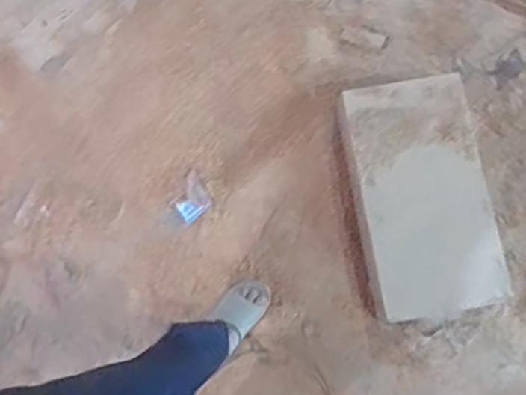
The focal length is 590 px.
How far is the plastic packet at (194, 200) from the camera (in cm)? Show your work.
Edge pixels: (174, 210), (204, 184)
Physical size: about 9.6 cm
Size in the image = sqrt((204 - 174)^2 + (210 - 184)^2) = 40 px
Depth = focal length * physical size / size in the image = 590 * 9.6 / 40 = 141.6 cm
